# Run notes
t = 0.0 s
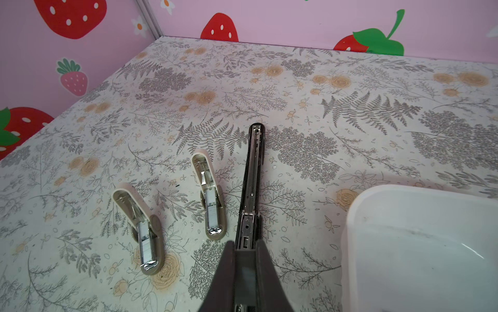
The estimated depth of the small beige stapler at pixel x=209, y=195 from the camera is 246 millimeters.
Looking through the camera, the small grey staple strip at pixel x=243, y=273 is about 85 millimeters away.
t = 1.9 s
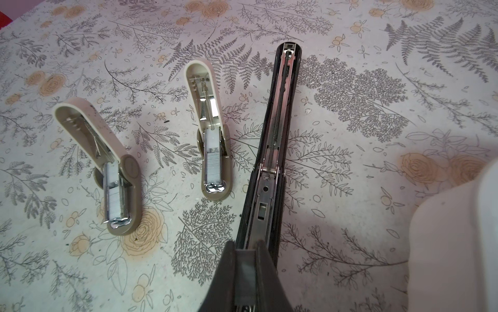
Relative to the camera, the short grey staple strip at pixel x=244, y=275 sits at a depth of 79 millimeters.
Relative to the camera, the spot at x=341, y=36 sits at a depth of 230 millimeters.
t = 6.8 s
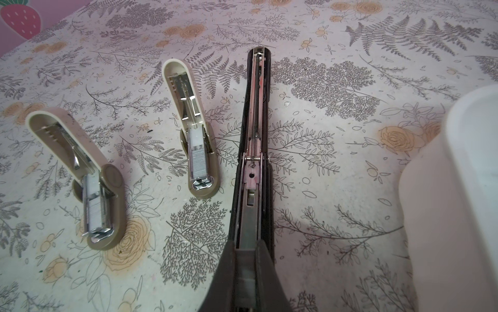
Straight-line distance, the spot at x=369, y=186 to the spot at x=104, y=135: 281 millimeters.
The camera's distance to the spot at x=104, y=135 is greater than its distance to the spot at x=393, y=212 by 78 millimeters.
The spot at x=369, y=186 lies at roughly 142 millimeters from the camera.
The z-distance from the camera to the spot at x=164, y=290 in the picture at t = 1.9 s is 137 millimeters.
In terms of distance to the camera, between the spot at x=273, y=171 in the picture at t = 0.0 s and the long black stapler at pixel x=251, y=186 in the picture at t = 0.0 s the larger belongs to the spot at x=273, y=171 in the picture at t = 0.0 s.
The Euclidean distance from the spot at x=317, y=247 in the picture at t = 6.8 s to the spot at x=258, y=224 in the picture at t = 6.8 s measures 50 millimeters.
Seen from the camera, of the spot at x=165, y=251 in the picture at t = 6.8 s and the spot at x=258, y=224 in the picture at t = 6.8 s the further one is the spot at x=165, y=251 in the picture at t = 6.8 s.
